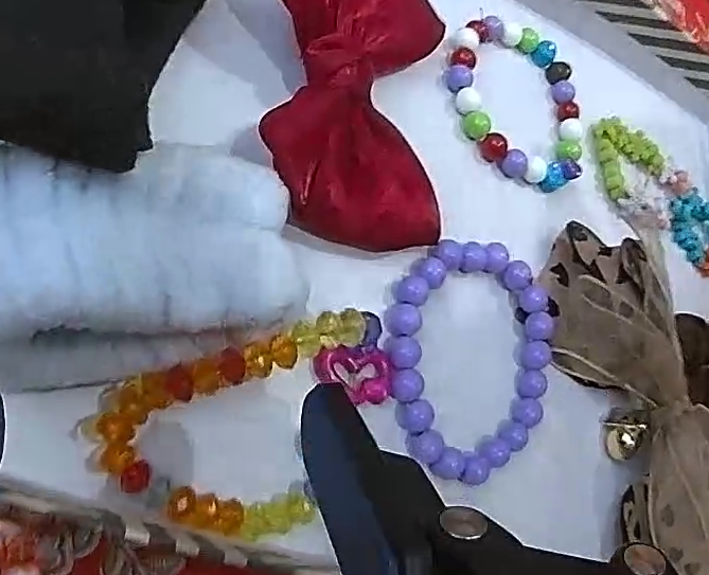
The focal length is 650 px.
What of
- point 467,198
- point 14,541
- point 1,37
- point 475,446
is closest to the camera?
point 1,37

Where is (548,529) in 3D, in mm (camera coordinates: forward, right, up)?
(202, 69, -79)

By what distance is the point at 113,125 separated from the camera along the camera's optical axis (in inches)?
4.52

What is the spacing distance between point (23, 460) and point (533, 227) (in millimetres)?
178

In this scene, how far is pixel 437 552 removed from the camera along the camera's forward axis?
8.3 centimetres

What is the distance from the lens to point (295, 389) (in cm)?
17.4

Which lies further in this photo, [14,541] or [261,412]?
[261,412]

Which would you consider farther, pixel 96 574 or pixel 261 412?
pixel 261 412

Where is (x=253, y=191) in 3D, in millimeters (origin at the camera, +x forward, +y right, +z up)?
(150, -23, 22)

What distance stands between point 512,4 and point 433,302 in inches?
5.59

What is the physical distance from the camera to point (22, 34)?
106 mm

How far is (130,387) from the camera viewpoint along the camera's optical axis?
0.484ft

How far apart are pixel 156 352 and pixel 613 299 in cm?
14.6

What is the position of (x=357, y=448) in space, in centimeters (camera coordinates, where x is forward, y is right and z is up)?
(10.3, 0.1, -2.6)

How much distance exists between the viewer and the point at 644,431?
21.2cm

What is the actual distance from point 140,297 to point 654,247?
0.17m

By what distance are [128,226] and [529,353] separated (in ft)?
0.44

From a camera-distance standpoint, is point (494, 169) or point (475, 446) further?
point (494, 169)

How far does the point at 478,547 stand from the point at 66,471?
0.10 m

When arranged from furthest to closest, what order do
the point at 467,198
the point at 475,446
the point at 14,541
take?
the point at 467,198 > the point at 475,446 > the point at 14,541

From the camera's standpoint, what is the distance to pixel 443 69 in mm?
228

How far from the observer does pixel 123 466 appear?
0.475 feet

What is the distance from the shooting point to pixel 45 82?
4.21 inches
